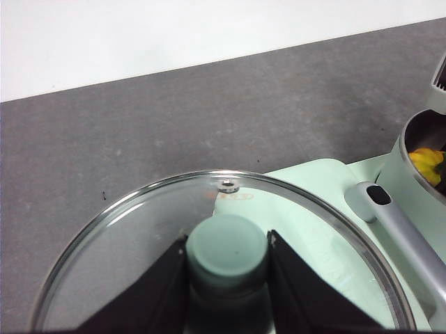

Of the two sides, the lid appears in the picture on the left.
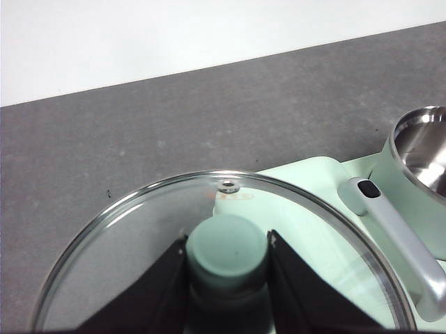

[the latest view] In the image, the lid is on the left.
